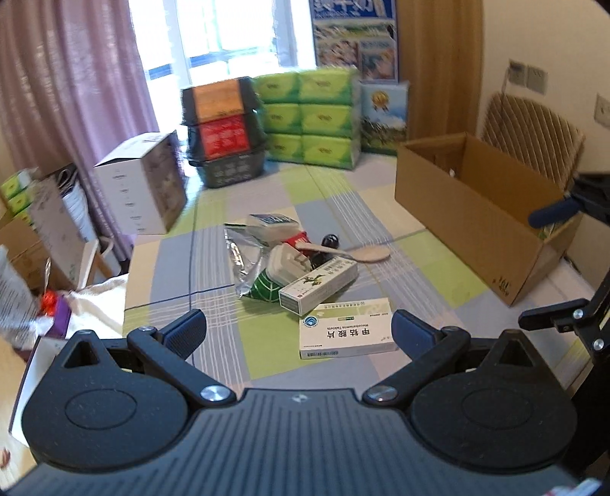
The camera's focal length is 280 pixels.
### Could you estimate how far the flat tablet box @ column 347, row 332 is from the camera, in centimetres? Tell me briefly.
I'd say 33.3 cm.

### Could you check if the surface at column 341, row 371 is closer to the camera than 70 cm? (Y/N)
Y

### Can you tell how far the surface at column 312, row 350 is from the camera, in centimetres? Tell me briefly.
Estimated at 32.1 cm.

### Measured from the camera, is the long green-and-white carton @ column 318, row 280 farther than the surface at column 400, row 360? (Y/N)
Y

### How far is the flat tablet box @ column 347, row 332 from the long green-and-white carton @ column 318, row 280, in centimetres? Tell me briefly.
My estimate is 8.2 cm.

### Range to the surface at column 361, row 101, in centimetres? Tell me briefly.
Close to 65.6 cm.

